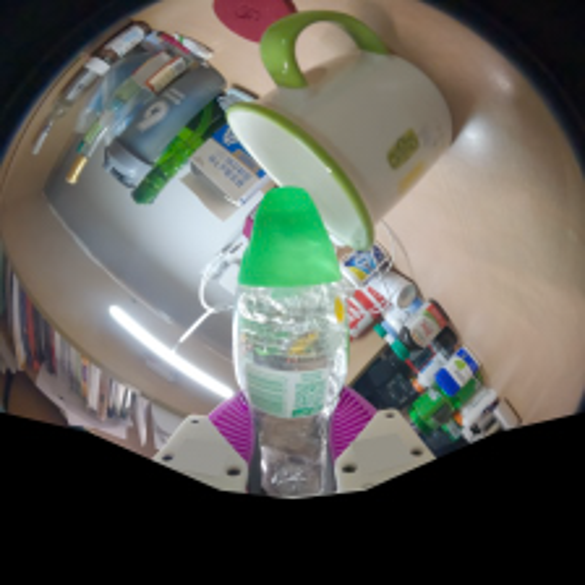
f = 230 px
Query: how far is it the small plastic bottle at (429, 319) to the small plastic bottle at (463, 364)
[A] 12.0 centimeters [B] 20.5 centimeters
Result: A
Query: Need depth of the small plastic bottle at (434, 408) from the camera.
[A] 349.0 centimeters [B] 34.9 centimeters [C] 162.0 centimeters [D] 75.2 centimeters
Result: B
